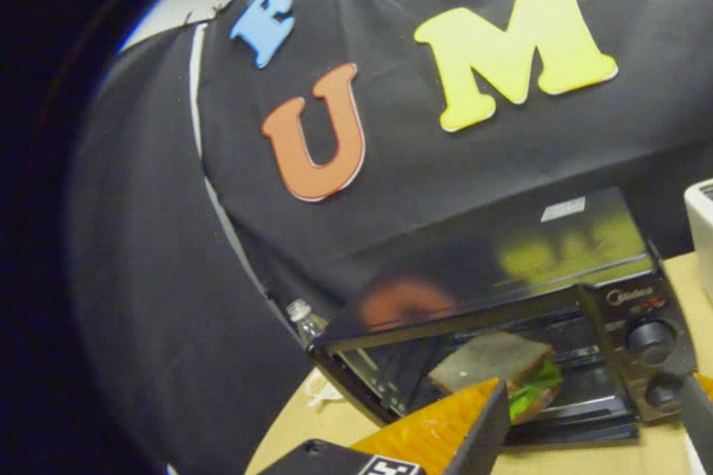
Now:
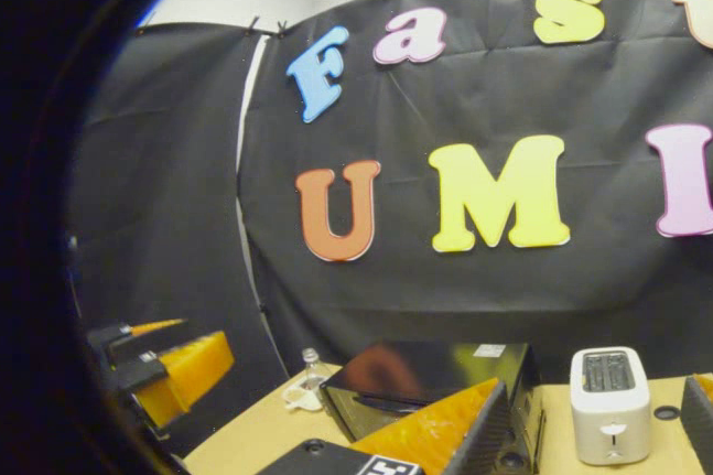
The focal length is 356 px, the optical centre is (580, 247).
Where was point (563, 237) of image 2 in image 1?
[609, 69]
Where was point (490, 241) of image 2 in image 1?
[516, 98]
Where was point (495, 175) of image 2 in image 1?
[502, 27]
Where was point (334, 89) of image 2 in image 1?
[286, 23]
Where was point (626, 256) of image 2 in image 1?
[696, 73]
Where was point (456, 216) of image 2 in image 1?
[465, 83]
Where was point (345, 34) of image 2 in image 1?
out of view
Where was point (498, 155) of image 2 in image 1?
[501, 8]
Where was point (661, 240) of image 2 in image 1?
out of view
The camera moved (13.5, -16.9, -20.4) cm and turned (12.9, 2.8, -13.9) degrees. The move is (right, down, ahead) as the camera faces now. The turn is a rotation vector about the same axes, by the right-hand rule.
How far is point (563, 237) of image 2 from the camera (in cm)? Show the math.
Match in image 1: (609, 69)
Lens distortion: too large to triangulate
Estimated depth ≈ 84.2 cm
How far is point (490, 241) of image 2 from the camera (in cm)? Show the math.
Match in image 1: (516, 98)
Lens distortion: too large to triangulate
Estimated depth ≈ 85.0 cm
